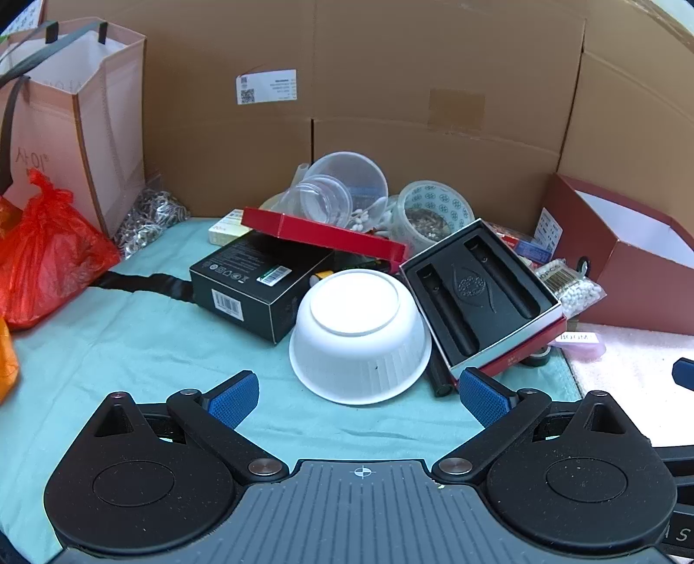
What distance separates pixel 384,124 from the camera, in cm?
35.5
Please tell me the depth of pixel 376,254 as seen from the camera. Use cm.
30.2
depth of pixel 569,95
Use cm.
30.9
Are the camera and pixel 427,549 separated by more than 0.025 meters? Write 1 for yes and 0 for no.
1
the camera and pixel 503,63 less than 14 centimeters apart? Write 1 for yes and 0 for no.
0
